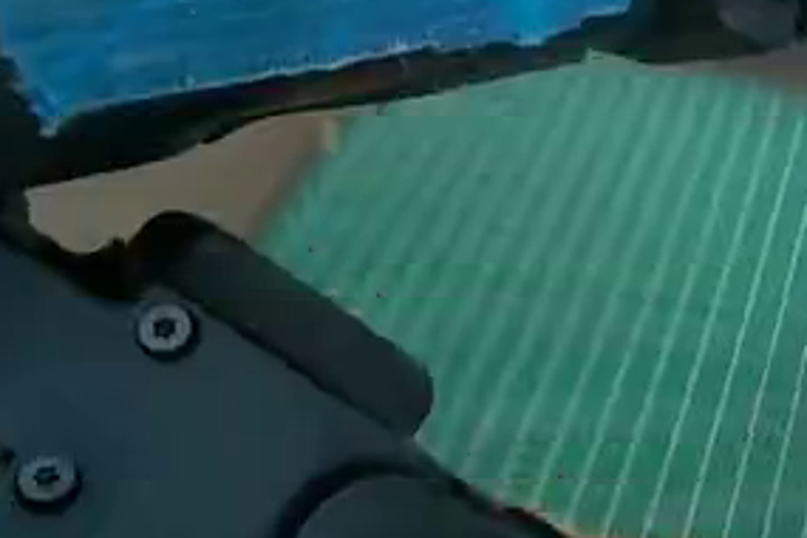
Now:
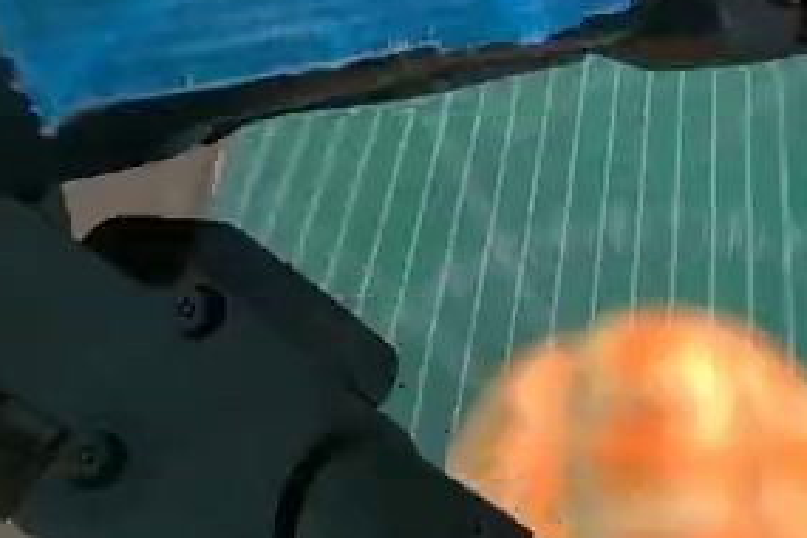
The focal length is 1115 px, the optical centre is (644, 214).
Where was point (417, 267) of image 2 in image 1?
out of view
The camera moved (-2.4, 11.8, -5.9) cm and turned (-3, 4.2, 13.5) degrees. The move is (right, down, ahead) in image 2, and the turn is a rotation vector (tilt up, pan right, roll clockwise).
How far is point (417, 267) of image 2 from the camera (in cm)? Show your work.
Match in image 1: out of view, so can't triangulate
Depth ≈ 28.5 cm
